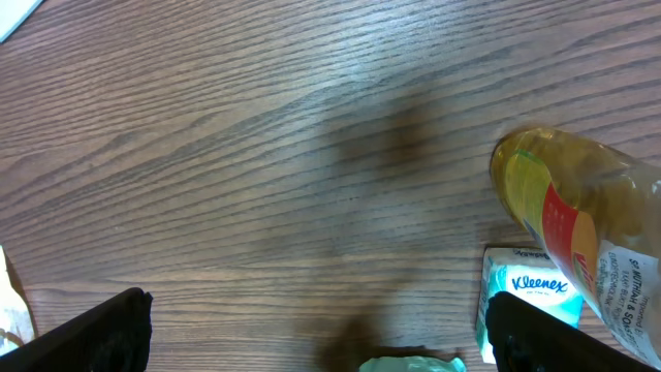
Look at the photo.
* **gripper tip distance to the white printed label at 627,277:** 83 millimetres
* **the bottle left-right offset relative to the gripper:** 89 millimetres right
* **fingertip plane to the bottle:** 34 millimetres
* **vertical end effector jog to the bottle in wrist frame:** 20 millimetres up
